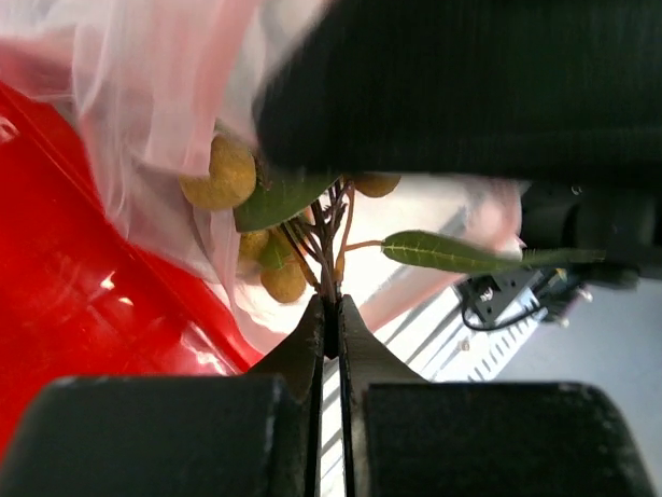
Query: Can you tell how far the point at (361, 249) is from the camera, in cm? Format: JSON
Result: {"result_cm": 36.1}
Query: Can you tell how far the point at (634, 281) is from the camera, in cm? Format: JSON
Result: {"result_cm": 30.3}
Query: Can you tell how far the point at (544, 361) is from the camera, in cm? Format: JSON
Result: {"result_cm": 44.5}
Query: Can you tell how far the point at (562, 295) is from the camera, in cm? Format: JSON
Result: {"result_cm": 45.4}
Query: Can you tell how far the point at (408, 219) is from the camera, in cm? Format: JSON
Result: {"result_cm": 37.9}
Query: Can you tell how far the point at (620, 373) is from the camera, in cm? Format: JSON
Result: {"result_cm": 49.6}
